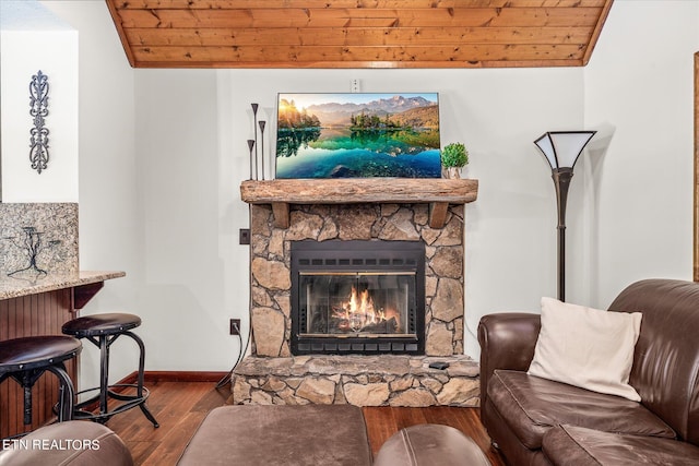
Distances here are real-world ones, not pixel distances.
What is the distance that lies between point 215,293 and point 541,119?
2833 millimetres

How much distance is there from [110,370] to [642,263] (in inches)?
141

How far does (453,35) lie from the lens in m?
3.29

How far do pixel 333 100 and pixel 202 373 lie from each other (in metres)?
2.31

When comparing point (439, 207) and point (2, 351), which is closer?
point (2, 351)

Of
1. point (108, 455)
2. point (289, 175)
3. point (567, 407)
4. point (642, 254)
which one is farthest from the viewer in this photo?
point (289, 175)

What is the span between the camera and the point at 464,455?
0.88 m

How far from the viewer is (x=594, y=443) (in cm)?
151

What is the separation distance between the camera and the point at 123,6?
10.3ft

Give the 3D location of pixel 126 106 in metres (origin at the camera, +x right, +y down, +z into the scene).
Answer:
(-1.67, -0.95, 3.37)

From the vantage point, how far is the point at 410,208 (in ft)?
11.1

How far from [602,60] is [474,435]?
273cm

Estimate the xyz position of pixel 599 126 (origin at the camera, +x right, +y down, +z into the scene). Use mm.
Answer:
(1812, -777, 3271)

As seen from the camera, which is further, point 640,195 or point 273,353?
point 273,353

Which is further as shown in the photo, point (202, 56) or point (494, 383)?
point (202, 56)

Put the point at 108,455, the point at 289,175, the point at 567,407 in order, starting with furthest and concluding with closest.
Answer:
the point at 289,175 → the point at 567,407 → the point at 108,455

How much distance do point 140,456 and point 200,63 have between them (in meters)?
2.69

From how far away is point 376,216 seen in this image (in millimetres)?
3391

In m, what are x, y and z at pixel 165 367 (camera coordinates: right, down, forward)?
(-1.42, 1.04, 3.48)

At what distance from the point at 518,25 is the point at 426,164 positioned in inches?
46.9

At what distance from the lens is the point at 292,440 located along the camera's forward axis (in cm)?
140

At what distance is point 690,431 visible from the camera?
1.64 metres

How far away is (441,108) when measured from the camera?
344cm
